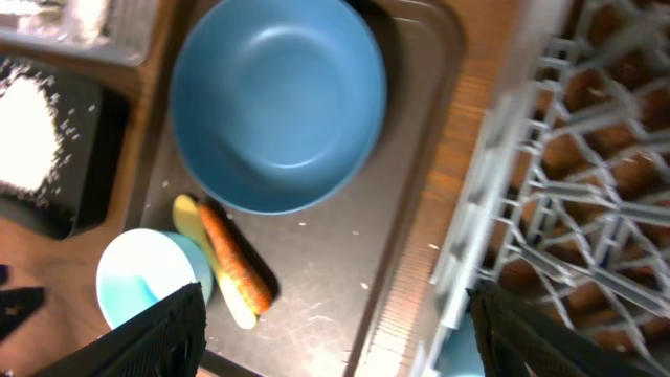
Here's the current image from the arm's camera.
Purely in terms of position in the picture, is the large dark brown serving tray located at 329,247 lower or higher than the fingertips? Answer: higher
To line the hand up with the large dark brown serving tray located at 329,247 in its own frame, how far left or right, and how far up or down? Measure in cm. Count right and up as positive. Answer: (-0.4, -12.2)
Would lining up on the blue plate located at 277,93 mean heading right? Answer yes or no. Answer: no
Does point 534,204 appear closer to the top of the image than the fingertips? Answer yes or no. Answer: yes
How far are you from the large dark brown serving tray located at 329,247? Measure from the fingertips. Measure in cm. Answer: 24.0
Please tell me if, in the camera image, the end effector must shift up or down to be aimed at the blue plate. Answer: up
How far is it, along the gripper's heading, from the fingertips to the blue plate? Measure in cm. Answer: 27.8
